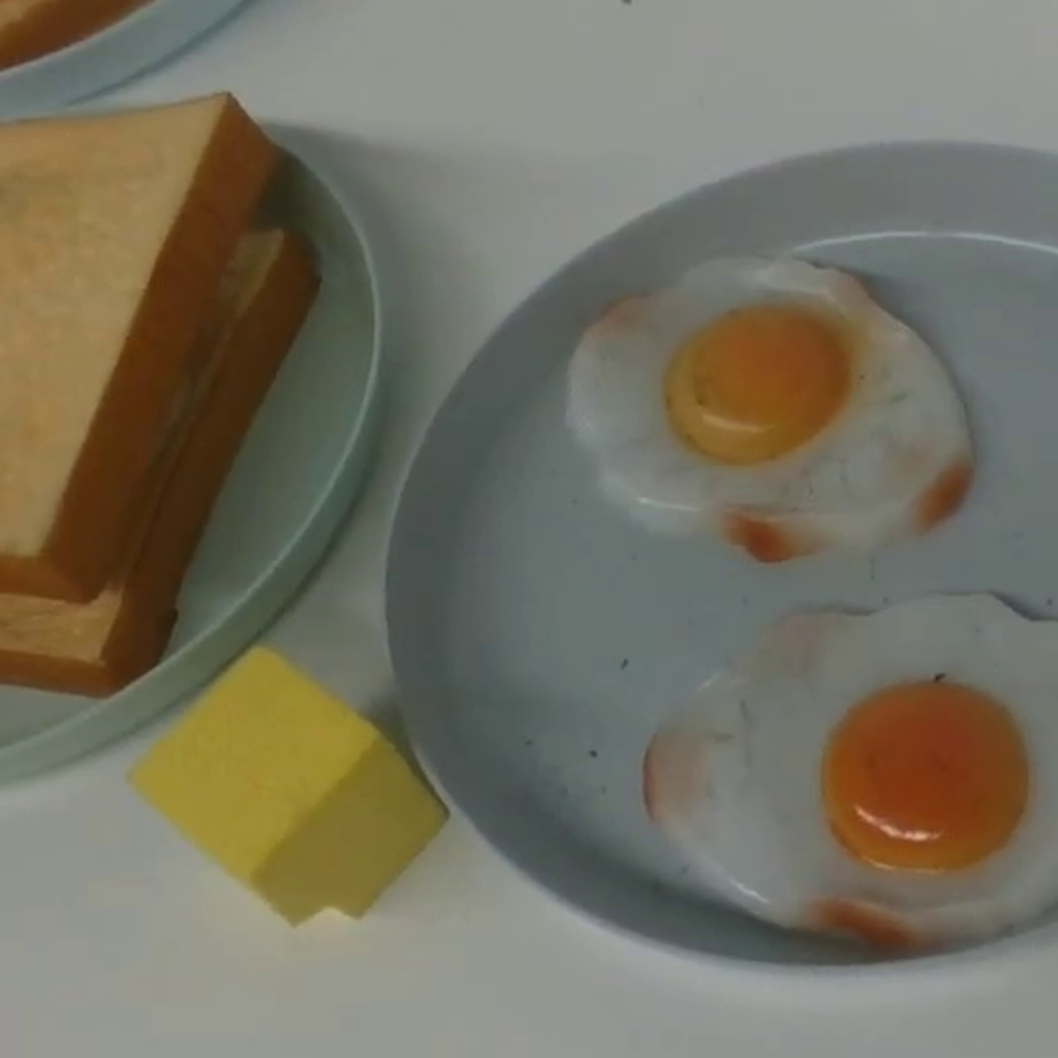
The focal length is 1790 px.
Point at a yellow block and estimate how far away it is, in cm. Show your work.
Pixel: (279, 782)
Endpoints: (194, 705), (389, 881)
Apparent span = sqrt((389 - 194)**2 + (881 - 705)**2) = 263 px
Real span ~ 4.8 cm
Distance = focal length * real span / apparent span = 1790 * 4.8 / 263 = 32.7 cm
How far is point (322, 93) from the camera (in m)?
0.456
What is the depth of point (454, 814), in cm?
34.5
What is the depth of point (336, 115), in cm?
45.0
